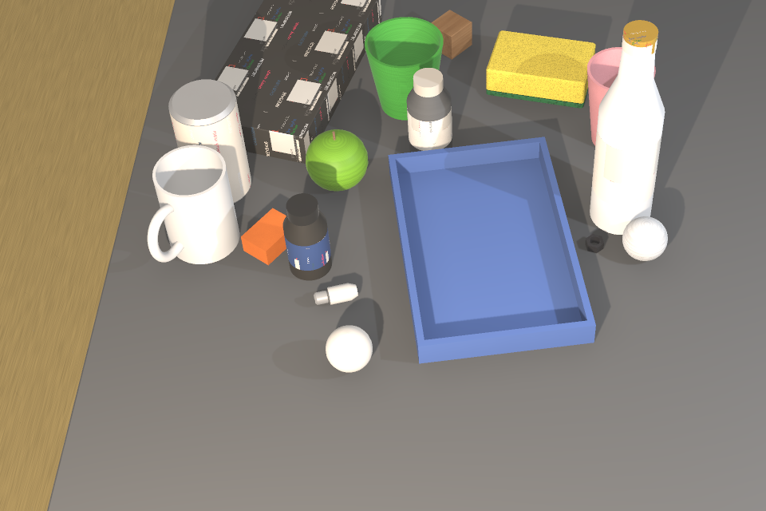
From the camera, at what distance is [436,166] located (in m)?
1.37

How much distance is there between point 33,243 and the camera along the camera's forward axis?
258.5cm

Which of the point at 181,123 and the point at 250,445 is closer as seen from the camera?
the point at 250,445

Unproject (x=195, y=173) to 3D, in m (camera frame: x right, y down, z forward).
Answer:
(-0.185, -0.081, 1.307)

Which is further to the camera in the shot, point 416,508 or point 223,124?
point 223,124

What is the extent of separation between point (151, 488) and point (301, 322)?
0.21 metres

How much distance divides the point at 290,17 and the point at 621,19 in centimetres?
37.9

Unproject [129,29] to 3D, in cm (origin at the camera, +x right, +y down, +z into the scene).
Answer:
(-57.5, -51.4, 300.4)

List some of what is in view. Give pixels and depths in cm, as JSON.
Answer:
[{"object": "nut", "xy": [594, 239], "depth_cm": 129.4}, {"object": "ball", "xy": [349, 348], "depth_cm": 118.0}]

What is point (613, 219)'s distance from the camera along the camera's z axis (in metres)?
1.29

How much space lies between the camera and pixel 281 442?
1164mm

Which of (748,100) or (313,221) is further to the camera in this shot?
(748,100)

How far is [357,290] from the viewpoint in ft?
4.18

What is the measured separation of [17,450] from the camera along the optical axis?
7.440 ft

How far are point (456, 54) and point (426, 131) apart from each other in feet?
0.57

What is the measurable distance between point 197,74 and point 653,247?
56.2 centimetres

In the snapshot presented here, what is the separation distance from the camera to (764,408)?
115.9 cm

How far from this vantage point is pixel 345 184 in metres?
1.33
